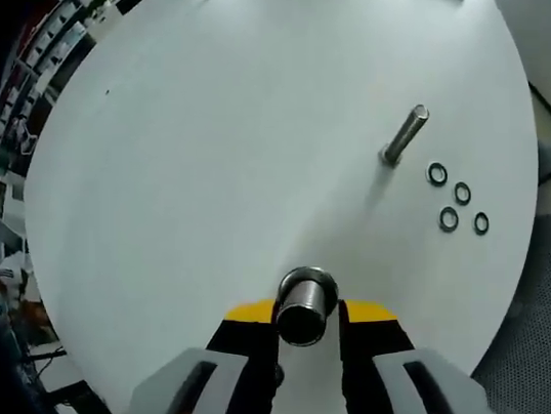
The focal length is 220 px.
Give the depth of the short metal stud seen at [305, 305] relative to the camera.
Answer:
7.3 cm
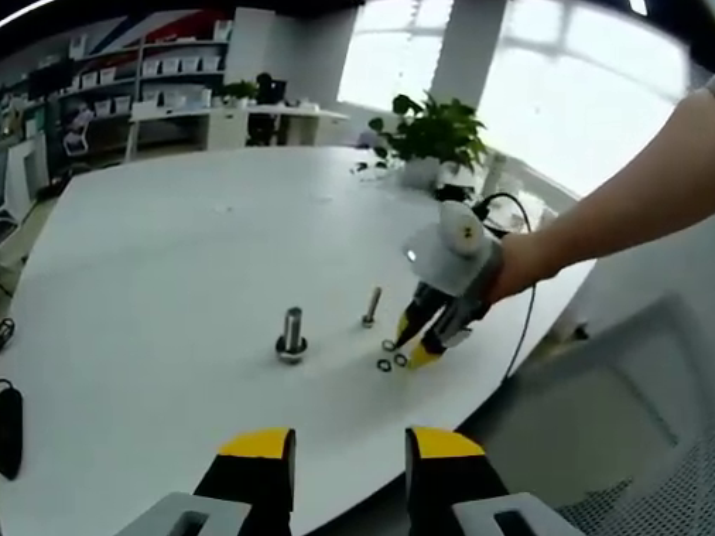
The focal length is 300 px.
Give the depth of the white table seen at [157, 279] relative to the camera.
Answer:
38.4 cm
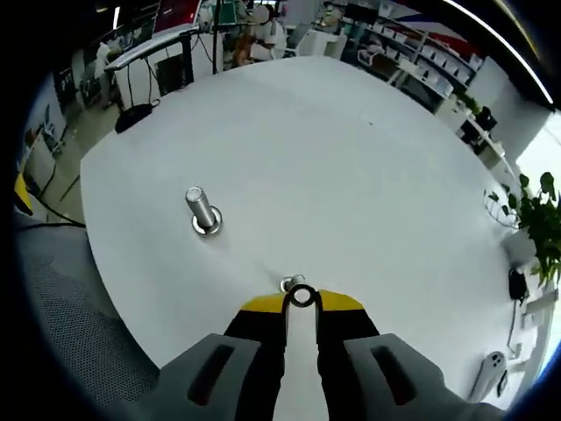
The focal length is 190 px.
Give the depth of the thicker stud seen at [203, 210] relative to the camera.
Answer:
16.5 cm
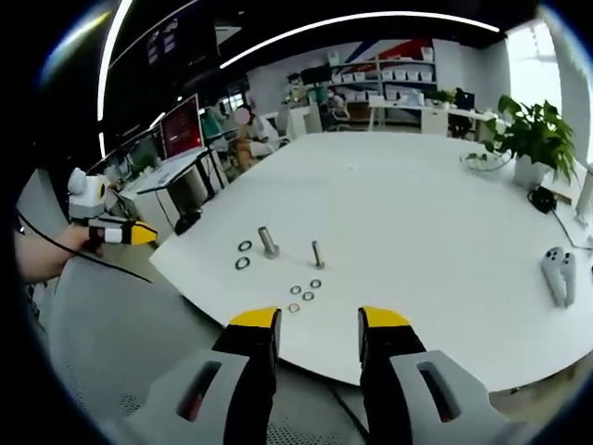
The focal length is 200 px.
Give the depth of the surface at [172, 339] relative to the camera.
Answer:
25.7 cm
